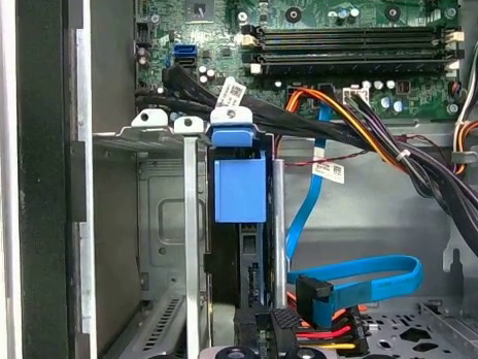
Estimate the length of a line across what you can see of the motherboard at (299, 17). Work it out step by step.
True size ≈ 24.7 cm
Edge pixels: (137, 16), (460, 18)
Size in the image = √((460 - 137)² + (18 - 16)²) = 323 px
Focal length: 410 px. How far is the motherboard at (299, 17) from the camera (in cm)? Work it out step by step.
Depth = focal length × true size / size in the image = 410 × 24.7 / 323 = 31.4 cm
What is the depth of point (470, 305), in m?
0.306
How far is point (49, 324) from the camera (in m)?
0.157
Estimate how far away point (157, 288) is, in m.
0.325
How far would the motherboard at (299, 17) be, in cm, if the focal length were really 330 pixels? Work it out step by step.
Depth = focal length × true size / size in the image = 330 × 24.7 / 323 = 25.2 cm
